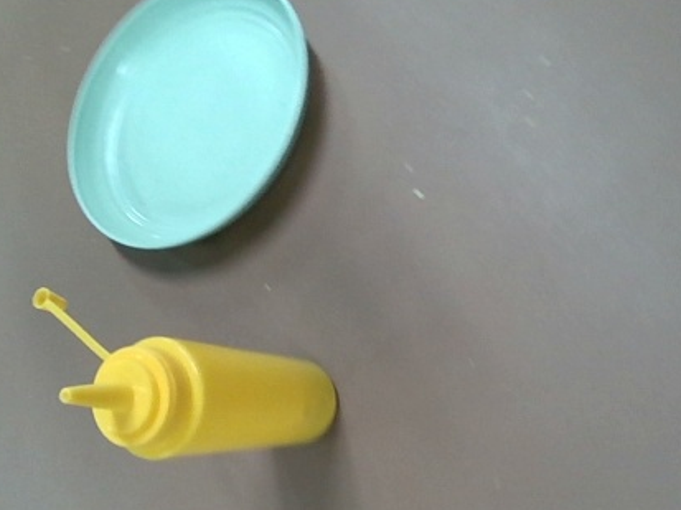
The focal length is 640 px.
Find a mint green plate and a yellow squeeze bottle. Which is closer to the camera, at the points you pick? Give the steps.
Mint green plate: at (188, 108), depth ≈ 45.2 cm
Yellow squeeze bottle: at (167, 396), depth ≈ 22.7 cm
Compare the depths: 22.7 < 45.2
Closer: yellow squeeze bottle
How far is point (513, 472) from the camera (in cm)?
30.9
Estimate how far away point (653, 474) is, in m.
0.28
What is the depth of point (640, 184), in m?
0.31
